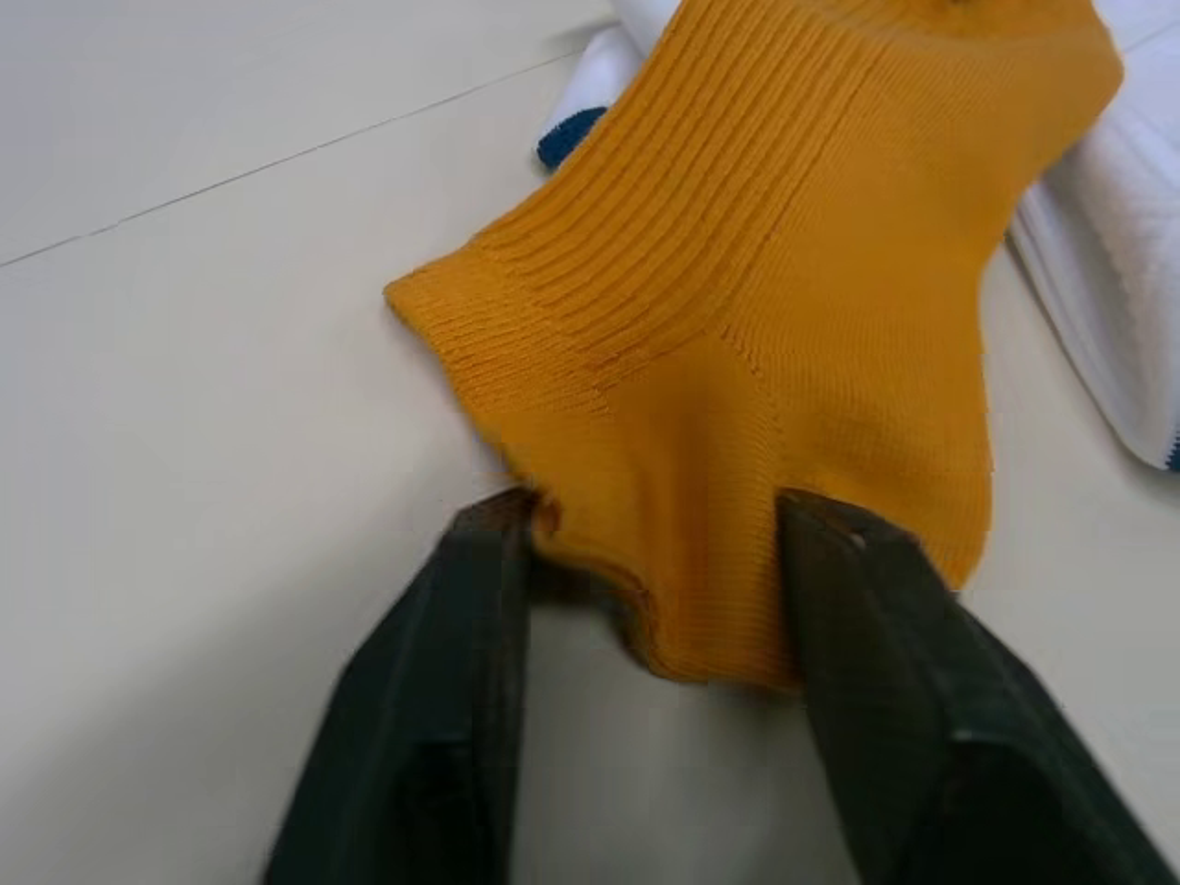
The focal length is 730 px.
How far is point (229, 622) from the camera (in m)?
0.092
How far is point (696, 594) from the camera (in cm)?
9.1
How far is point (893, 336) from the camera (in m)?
0.106
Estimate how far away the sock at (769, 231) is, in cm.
11.0
